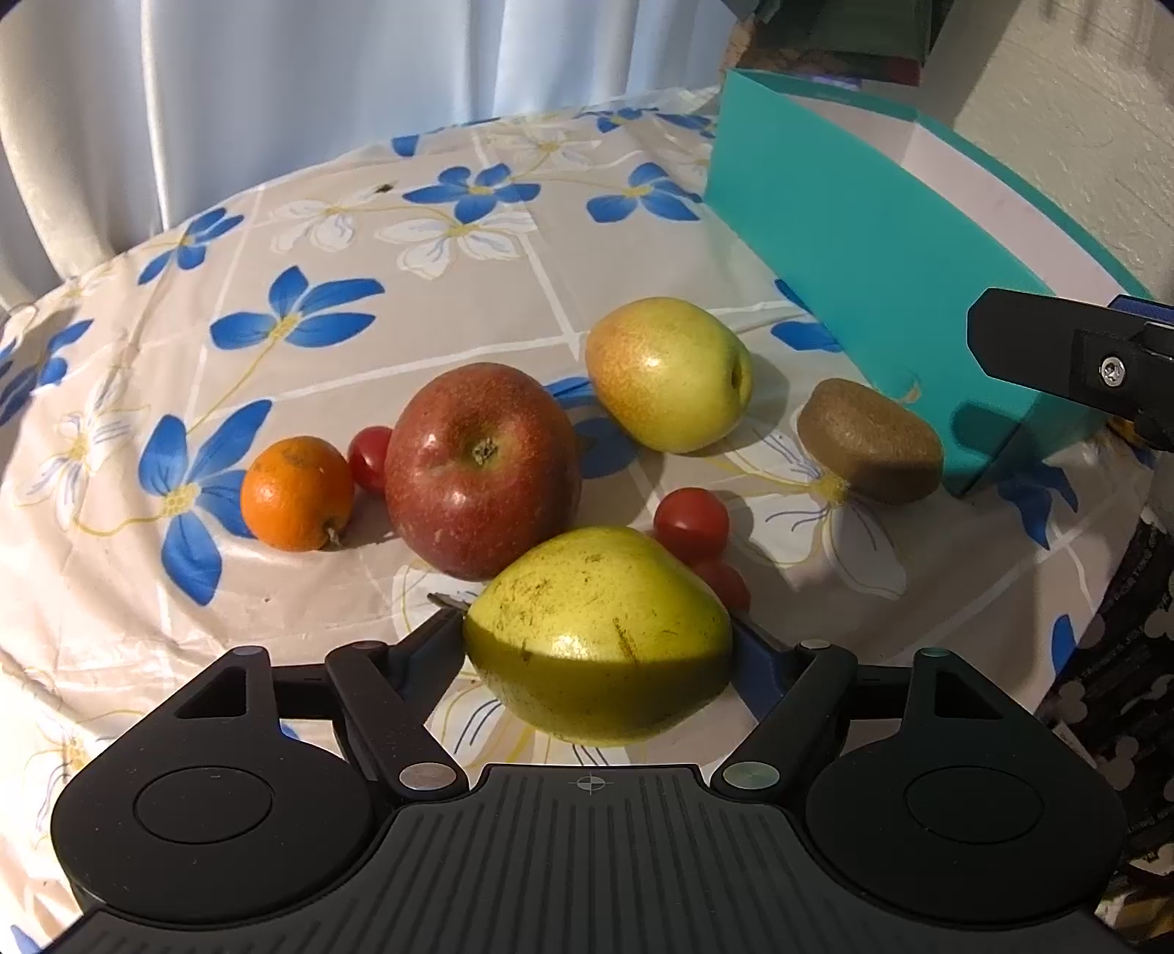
[request] Confirm or deny: the pear is wider than 3.9 inches. Write 1 for yes and 0 for no.
[reply] 0
[request] How far is the tablecloth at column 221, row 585 located from the pear at column 598, row 635?
[reply] Approx. 6.1 inches
